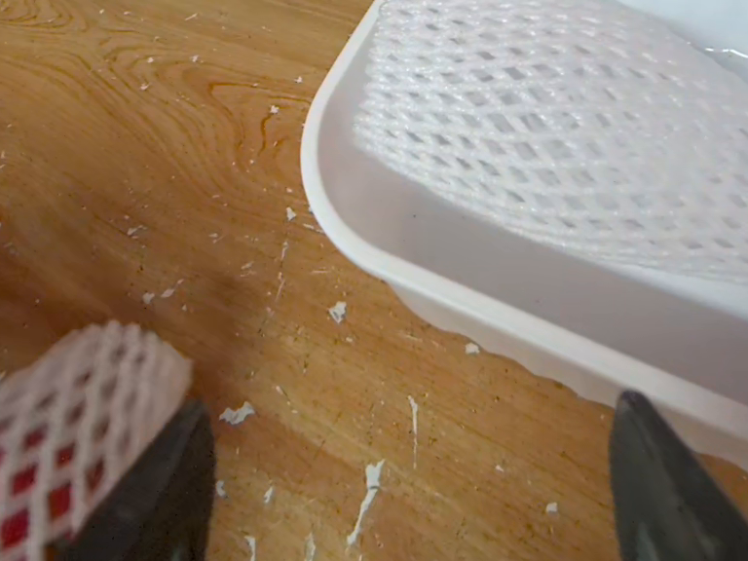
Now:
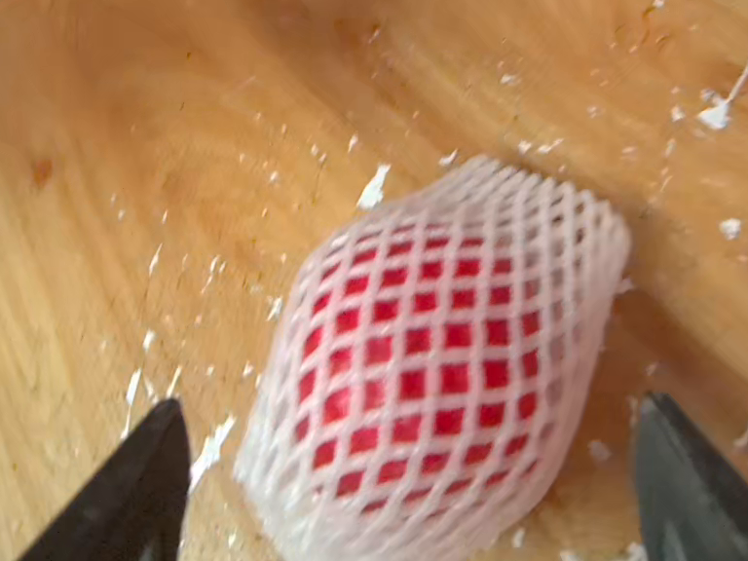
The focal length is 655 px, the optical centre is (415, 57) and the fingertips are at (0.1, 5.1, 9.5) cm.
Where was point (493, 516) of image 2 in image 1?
out of view
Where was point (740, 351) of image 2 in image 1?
[349, 437]
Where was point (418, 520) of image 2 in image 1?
out of view
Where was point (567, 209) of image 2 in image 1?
[100, 365]
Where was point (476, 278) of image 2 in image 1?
out of view
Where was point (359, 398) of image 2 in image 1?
out of view
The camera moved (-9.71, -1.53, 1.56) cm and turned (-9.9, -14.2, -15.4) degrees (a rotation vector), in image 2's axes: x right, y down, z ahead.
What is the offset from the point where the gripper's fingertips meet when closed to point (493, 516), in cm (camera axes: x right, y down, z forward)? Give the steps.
In image 1: out of view, so can't triangulate
Estimated depth ≈ 16.3 cm
Right of the camera ≈ 2.0 cm
Down from the camera ≈ 10.7 cm
Offset = (right, down, depth) - fingertips = (2.0, 10.7, 16.3) - (0.1, 5.1, 9.5) = (1.9, 5.6, 6.8) cm
Would closing now pinch that exact spot? no
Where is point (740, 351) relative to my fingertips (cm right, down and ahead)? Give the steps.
In image 1: (349, 437)
Lens distortion: small
With the camera's turn undone = (349, 437) rotated by (9.9, 14.2, 15.4) degrees = (433, 289)
Shift in x = 433 - 740 = -307 px
Pixels from centre = 433 - 415 = 18 px
Depth = (focal length × move right - pixels from centre × move ahead) / shift = (655 × (-9.71) - 18 × 1.56) / (-307) = (-6360.05 - 28.08) / (-307) = -6388.13 / (-307) = 20.8 cm
Right of the camera ≈ 10.4 cm
Down from the camera ≈ 8.7 cm
Offset = (right, down, depth) - fingertips = (10.4, 8.7, 20.8) - (0.1, 5.1, 9.5) = (10.3, 3.6, 11.3) cm
Would closing now pinch that exact spot? no
